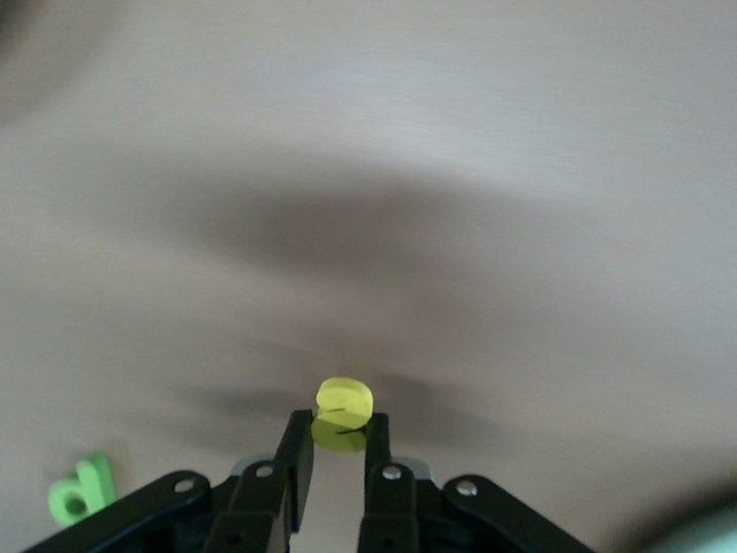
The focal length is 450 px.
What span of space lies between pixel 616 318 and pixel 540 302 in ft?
0.10

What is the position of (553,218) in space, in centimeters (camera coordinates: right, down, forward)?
(6.5, -2.2, 15.9)

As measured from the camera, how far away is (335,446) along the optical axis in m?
0.15

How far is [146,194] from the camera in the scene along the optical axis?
0.16 m

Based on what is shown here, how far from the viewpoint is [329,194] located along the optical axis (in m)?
0.16

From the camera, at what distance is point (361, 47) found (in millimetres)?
150

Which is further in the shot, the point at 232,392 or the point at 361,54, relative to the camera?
the point at 232,392

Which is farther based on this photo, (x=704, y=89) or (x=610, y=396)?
(x=610, y=396)

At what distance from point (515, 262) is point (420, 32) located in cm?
8.6

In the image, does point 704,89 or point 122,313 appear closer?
point 704,89

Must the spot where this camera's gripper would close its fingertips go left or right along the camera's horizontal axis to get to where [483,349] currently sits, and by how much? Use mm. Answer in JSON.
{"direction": "right", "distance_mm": 54}

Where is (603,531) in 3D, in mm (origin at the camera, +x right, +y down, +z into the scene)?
(98, 106, 185)

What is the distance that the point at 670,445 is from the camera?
17.6 cm

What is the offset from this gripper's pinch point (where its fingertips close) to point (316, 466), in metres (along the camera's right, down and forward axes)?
(-0.012, 0.019, 0.022)

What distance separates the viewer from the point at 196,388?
18.0 cm

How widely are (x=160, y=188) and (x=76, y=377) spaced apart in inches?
3.45

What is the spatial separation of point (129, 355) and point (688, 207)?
0.22 meters

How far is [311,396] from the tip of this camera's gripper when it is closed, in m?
0.02

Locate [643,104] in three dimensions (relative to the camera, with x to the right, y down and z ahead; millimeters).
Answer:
(92, -59, 150)

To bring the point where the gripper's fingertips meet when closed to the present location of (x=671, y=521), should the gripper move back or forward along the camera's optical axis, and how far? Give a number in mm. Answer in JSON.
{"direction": "forward", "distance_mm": 19}

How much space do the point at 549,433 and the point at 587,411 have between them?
0.02m

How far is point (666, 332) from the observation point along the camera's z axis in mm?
167

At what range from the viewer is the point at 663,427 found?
17.5 cm

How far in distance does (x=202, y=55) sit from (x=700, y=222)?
0.18 m

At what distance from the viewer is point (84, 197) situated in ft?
0.54
